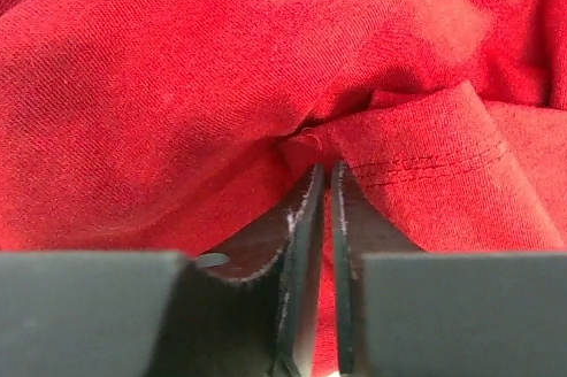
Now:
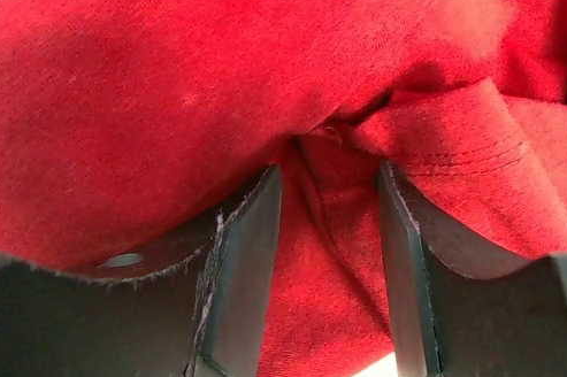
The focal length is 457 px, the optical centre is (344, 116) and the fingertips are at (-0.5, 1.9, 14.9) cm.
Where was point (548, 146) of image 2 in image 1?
[524, 147]
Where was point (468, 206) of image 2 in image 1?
[453, 206]
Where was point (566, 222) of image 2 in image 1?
[544, 220]
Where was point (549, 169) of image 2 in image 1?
[526, 169]
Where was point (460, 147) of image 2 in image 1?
[444, 148]
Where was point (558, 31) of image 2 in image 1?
[534, 38]
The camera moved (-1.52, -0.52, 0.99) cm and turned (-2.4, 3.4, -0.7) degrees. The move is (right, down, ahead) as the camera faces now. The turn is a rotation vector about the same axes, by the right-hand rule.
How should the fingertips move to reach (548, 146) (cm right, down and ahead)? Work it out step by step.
In image 1: (524, 147)
Lens distortion: small
Corrected for the turn = (524, 147) rotated by (2.4, -3.4, 0.7) degrees = (493, 129)
Shift in x = 493 - 548 = -55 px
Pixels from centre = 493 - 344 = 149 px
Depth = (focal length * move right - pixels from centre * move ahead) / shift = (457 * (-1.52) - 149 * 0.99) / (-55) = (-694.64 - 147.51) / (-55) = -842.15 / (-55) = 15.3 cm
Right of the camera = (x - centre x) * depth / focal length = (548 - 344) * 15.3 / 457 = 6.8 cm
Down from the camera = (y - centre y) * depth / focal length = (146 - 116) * 15.3 / 457 = 1.0 cm
From the fingertips = (right, down, depth) - fingertips = (6.8, 1.0, 15.3) - (-0.5, 1.9, 14.9) = (7.3, -0.9, 0.4) cm
If I closed now, would that point be between the fingertips? no
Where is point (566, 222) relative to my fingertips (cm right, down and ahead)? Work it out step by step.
In image 1: (544, 220)
Lens distortion: small
Corrected for the turn = (544, 220) rotated by (2.4, -3.4, 0.7) degrees = (510, 200)
Shift in x = 510 - 566 = -56 px
Pixels from centre = 510 - 344 = 166 px
Depth = (focal length * move right - pixels from centre * move ahead) / shift = (457 * (-1.52) - 166 * 0.99) / (-56) = (-694.64 - 164.34) / (-56) = -858.98 / (-56) = 15.3 cm
Right of the camera = (x - centre x) * depth / focal length = (566 - 344) * 15.3 / 457 = 7.4 cm
Down from the camera = (y - centre y) * depth / focal length = (222 - 116) * 15.3 / 457 = 3.5 cm
From the fingertips = (right, down, depth) - fingertips = (7.4, 3.5, 15.3) - (-0.5, 1.9, 14.9) = (7.9, 1.6, 0.4) cm
If I closed now, would that point be between the fingertips? no
